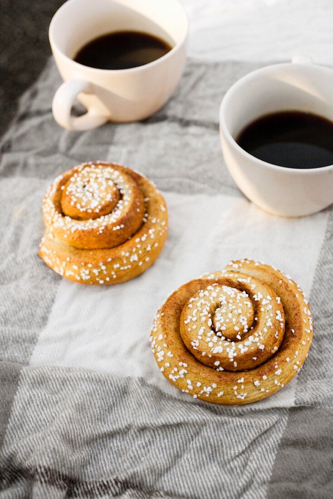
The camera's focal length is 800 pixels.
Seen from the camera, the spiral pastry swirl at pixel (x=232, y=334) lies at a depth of 19.6 in.
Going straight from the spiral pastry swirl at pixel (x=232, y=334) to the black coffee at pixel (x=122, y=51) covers 9.9 in.
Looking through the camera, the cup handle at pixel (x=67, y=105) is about 22.4 in away.
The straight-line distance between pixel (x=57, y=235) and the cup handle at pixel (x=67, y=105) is 3.8 in.
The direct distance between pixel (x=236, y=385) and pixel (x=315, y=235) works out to 5.4 in.
